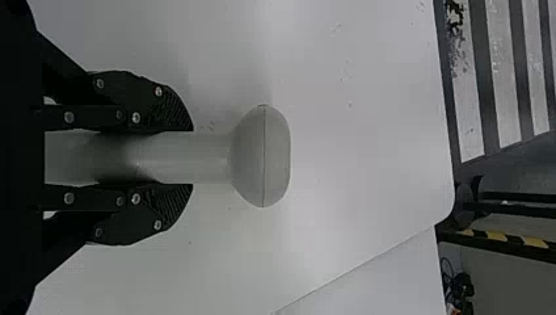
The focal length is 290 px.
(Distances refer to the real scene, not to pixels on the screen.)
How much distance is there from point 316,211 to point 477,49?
2.709 metres

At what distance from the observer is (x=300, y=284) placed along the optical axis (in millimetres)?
275

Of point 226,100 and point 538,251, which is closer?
point 226,100

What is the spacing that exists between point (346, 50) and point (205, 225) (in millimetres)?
241

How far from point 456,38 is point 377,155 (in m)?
2.289

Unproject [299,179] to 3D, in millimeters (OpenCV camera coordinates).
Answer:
(17, 22, 278)

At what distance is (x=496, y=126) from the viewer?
8.096ft

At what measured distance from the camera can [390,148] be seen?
0.360 metres

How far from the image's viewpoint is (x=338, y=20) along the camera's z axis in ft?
1.040

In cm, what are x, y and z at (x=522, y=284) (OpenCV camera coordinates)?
(147.9, 78.9, 174.2)

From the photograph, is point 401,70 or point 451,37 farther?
point 451,37

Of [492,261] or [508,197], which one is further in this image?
[508,197]

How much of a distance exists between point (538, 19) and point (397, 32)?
418.1cm

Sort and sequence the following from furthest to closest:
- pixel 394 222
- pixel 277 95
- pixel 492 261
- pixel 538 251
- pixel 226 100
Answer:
pixel 492 261 → pixel 538 251 → pixel 394 222 → pixel 277 95 → pixel 226 100

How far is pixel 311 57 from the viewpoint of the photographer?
0.960ft

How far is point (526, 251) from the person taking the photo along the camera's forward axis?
1079mm

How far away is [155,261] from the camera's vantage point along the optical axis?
20.4cm

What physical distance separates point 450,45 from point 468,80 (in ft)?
1.139

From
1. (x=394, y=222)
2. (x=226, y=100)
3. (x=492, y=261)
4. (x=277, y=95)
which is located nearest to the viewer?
(x=226, y=100)

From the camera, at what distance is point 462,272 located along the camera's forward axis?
78.65 inches

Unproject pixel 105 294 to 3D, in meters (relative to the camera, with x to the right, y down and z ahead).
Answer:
(-0.117, 0.091, 0.186)

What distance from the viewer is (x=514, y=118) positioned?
2.721 m

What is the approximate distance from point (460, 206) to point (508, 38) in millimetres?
1878
